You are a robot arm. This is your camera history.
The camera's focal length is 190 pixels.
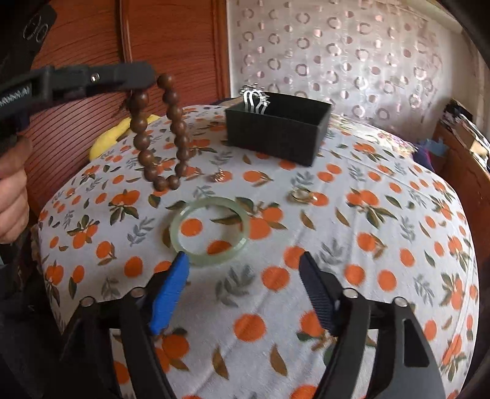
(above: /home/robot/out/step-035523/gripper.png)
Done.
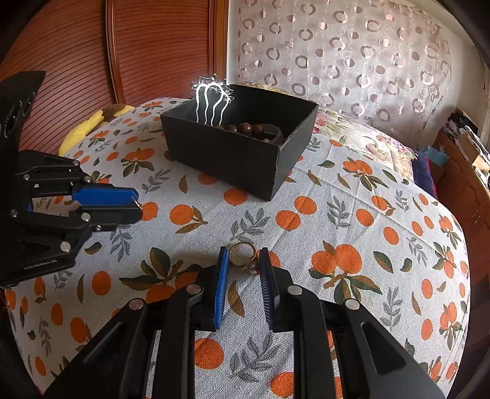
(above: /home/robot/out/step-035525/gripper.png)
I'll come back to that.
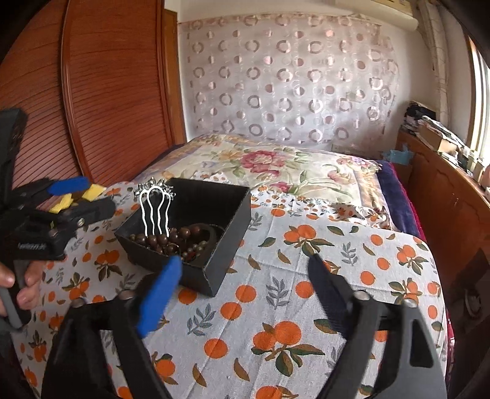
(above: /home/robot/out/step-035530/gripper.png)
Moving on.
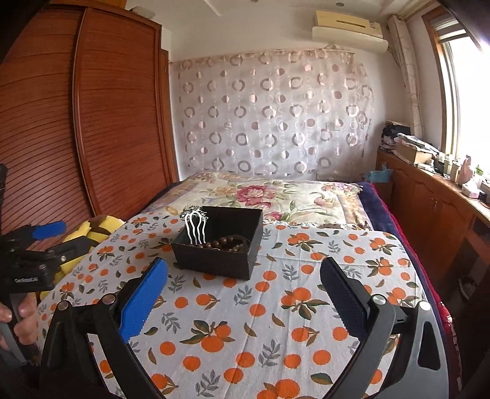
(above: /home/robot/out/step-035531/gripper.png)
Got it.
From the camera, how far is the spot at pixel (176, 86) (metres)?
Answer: 1.925 m
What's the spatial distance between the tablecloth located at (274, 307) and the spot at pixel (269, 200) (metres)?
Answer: 0.938 m
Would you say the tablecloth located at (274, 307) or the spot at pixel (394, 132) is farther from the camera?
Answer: The spot at pixel (394, 132)
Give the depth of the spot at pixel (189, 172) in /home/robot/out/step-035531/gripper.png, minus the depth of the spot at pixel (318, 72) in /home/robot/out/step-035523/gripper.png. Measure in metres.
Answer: 0.914 m
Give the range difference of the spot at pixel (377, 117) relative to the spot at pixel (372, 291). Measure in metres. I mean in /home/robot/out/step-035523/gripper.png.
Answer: 1.355 m
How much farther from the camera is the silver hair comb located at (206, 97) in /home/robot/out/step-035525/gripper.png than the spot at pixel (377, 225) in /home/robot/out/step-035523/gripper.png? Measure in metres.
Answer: 0.038 m
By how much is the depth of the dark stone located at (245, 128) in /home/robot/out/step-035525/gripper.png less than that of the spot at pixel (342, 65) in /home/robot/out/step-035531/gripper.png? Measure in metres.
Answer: 1.226 m
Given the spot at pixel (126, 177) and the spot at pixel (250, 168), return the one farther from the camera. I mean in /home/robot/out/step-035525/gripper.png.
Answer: The spot at pixel (126, 177)
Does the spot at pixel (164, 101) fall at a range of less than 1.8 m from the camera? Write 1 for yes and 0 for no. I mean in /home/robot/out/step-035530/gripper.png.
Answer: 1
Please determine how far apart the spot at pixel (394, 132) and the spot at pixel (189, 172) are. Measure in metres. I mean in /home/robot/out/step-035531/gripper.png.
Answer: 2.533 m
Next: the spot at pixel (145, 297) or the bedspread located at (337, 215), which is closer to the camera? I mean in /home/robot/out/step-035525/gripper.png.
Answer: The spot at pixel (145, 297)
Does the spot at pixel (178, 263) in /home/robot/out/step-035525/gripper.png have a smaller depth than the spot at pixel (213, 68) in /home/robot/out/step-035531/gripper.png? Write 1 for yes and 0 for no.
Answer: 1
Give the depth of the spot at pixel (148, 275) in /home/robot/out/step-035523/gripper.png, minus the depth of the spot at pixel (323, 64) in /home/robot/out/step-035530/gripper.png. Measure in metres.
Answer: -1.181 m
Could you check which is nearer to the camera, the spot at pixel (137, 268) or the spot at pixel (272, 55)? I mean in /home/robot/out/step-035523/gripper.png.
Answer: The spot at pixel (137, 268)
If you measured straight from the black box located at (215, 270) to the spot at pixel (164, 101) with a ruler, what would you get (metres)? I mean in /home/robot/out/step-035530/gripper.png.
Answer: 1.315 m
